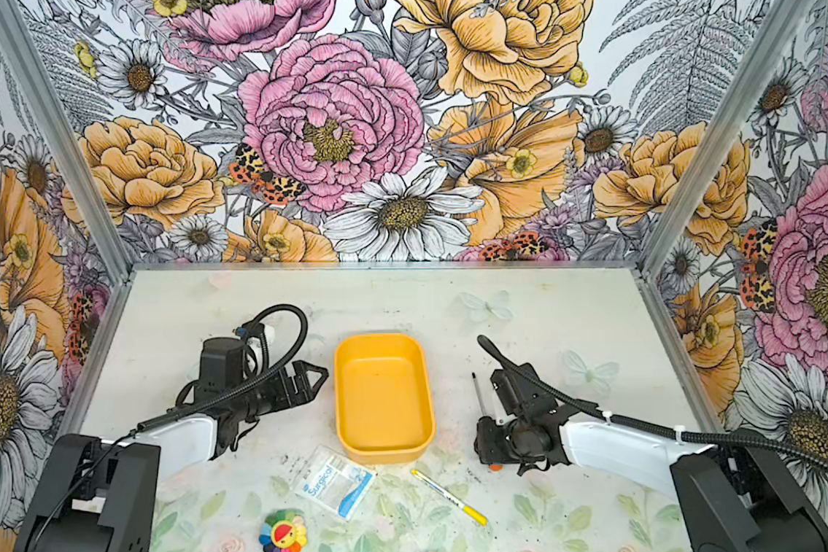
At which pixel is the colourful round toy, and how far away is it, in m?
(284, 534), 0.849 m
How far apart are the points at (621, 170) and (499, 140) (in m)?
0.262
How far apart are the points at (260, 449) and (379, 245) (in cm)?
52.9
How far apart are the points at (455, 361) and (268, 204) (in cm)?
50.0
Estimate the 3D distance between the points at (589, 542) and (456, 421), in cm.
27.9
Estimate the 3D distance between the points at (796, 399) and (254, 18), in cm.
104.1
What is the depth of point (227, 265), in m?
1.283
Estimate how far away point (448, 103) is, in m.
0.990
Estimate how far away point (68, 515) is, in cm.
47.6
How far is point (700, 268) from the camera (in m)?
1.109
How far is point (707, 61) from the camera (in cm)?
93.2
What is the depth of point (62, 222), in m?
1.047
